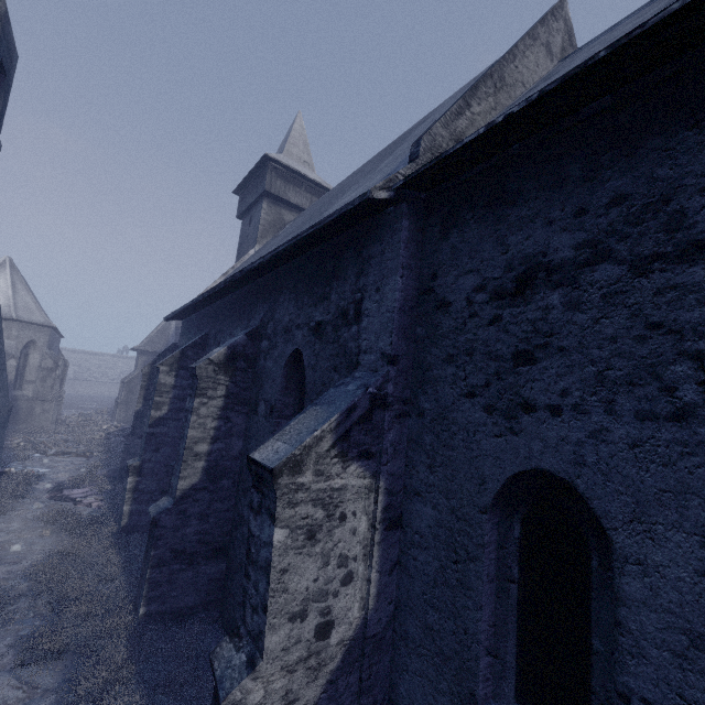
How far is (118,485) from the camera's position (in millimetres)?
13508

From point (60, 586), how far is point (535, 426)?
9478mm

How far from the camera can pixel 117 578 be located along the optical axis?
25.7 feet

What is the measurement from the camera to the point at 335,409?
12.5ft

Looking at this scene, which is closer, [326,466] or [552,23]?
[326,466]

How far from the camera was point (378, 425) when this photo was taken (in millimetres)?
4016

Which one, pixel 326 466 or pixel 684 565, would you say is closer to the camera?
pixel 684 565

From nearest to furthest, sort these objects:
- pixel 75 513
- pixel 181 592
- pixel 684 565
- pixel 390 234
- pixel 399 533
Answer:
pixel 684 565
pixel 399 533
pixel 390 234
pixel 181 592
pixel 75 513

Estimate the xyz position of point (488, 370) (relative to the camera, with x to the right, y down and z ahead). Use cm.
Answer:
(133, 18, 345)

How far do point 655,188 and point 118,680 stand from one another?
8.65 meters

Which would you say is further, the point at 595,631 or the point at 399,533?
the point at 399,533

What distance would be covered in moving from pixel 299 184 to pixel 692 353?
18273mm

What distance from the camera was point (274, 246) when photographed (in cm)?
997

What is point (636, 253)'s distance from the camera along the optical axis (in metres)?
2.62

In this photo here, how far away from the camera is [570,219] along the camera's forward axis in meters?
3.04

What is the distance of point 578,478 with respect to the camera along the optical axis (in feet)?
8.86

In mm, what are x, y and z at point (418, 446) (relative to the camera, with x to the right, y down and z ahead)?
(749, 1076, 4027)

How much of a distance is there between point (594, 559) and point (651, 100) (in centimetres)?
353

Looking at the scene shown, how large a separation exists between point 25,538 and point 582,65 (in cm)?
1459

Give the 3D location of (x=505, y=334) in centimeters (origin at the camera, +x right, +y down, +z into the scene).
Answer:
(146, -17, 337)

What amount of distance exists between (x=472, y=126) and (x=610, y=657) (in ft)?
20.5

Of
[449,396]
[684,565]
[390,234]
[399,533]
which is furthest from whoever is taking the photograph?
[390,234]

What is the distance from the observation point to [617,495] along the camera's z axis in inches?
98.2
